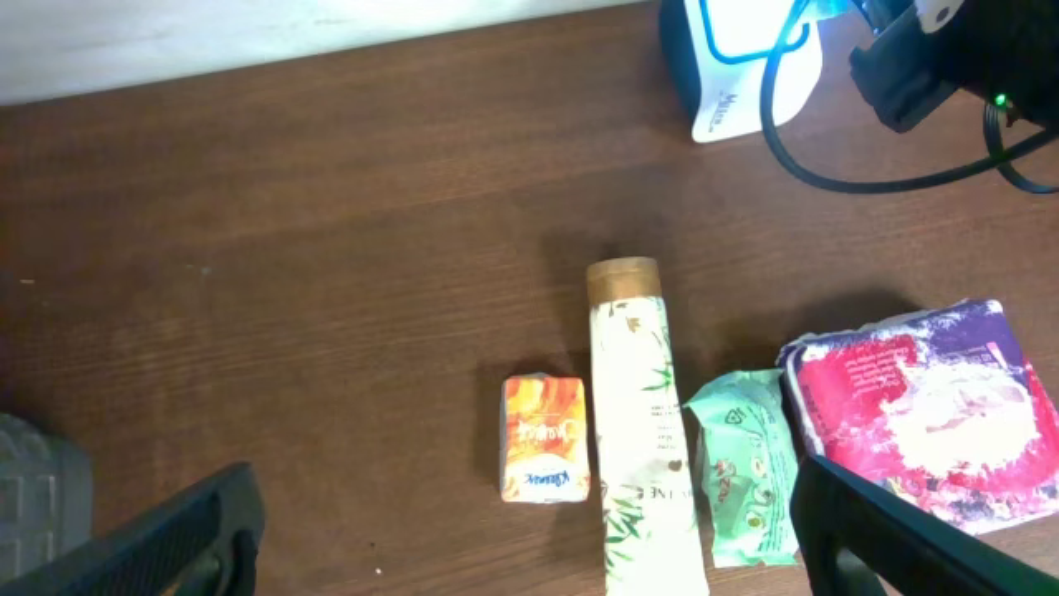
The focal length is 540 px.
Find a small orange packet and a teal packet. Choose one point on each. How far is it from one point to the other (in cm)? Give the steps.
Small orange packet: pixel (546, 472), depth ≈ 33.4 cm
Teal packet: pixel (748, 462), depth ≈ 31.4 cm
Offset across the image ≈ 11.9 cm
Depth offset = 33.4 - 31.4 = 2.0 cm
Distance = √(offset across the image² + depth offset²) = √(11.9² + 2.0²) = 12.1 cm
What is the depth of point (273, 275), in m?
0.390
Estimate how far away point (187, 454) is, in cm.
35.7
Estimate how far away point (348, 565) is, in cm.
34.1
